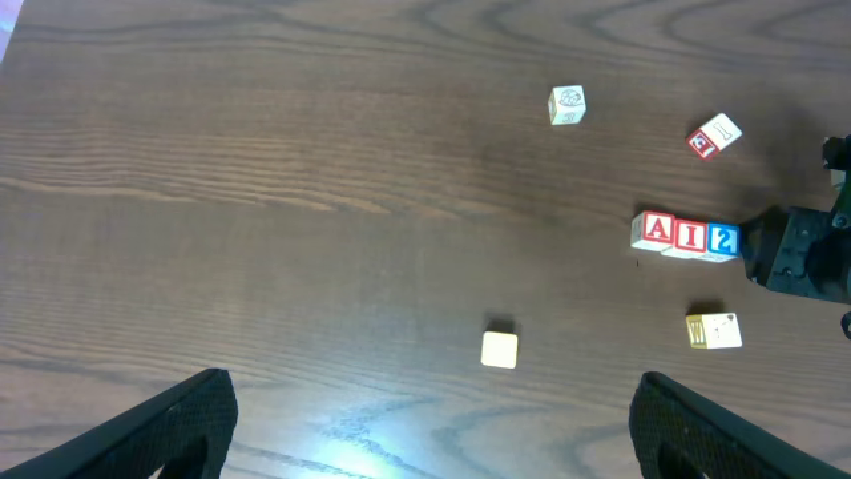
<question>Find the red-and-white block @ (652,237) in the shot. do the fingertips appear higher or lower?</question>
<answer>Lower.</answer>
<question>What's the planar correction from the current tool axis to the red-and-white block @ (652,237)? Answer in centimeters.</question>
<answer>Right 21.1 centimeters and down 10.5 centimeters.</answer>
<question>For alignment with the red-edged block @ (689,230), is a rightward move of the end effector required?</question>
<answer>Yes.</answer>
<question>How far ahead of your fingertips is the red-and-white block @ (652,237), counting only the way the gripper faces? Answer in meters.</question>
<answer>0.296 meters.</answer>
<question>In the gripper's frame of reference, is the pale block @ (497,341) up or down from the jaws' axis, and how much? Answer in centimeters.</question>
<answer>Down 18.4 centimeters.</answer>
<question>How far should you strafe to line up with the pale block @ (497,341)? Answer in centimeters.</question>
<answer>Right 6.3 centimeters.</answer>
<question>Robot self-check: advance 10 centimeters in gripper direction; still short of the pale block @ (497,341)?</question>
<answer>Yes.</answer>
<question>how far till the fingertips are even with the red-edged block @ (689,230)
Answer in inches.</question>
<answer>11.7 inches.</answer>
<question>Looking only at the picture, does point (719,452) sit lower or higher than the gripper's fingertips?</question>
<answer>Lower.</answer>
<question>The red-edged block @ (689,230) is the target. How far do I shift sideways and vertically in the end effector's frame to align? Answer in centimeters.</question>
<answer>Right 24.6 centimeters and down 9.8 centimeters.</answer>
